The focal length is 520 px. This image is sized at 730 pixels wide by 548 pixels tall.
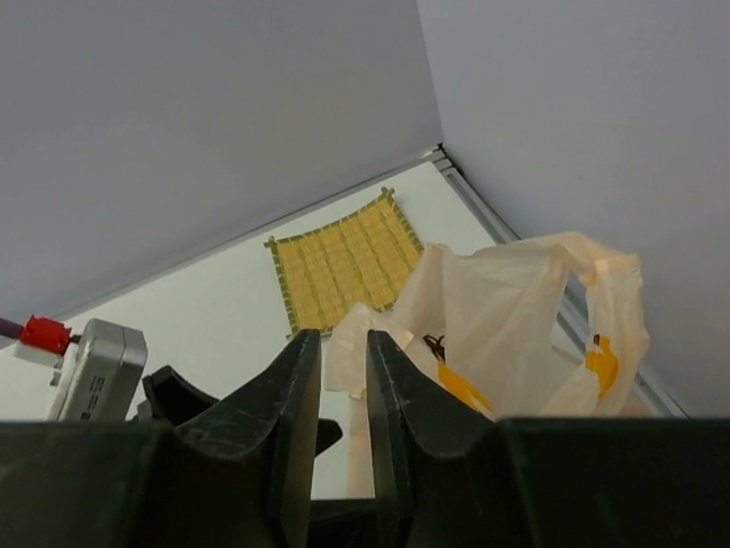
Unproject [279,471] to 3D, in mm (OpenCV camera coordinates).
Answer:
(-12, 28, 72)

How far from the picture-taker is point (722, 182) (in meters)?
0.350

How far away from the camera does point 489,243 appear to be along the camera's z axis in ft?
2.333

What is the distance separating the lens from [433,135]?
2.862 feet

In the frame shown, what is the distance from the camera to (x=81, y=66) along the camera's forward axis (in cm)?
63.9

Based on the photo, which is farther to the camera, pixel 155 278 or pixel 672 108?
pixel 155 278

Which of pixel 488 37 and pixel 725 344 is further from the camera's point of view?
pixel 488 37

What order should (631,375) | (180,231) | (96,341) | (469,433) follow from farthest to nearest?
(180,231)
(631,375)
(96,341)
(469,433)

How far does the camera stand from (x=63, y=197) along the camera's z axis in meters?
0.755

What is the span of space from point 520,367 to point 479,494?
29.8cm

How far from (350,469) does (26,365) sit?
60.9 cm

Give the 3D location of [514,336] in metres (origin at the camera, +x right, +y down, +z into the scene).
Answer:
(0.093, 0.039, 0.326)

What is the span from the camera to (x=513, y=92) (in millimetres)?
573

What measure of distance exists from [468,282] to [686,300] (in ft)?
0.707

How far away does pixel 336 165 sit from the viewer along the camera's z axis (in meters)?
0.860

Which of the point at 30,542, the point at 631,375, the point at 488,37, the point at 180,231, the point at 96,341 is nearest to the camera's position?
the point at 30,542

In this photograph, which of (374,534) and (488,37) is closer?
(374,534)

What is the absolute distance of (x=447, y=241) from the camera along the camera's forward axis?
733mm

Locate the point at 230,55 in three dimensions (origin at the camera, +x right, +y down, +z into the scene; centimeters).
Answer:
(-18.4, -29.7, 68.7)

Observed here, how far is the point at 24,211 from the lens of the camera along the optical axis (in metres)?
0.751

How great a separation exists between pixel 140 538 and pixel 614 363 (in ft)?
0.925

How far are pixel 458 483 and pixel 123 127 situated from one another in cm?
78.5

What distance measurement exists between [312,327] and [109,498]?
0.658 m
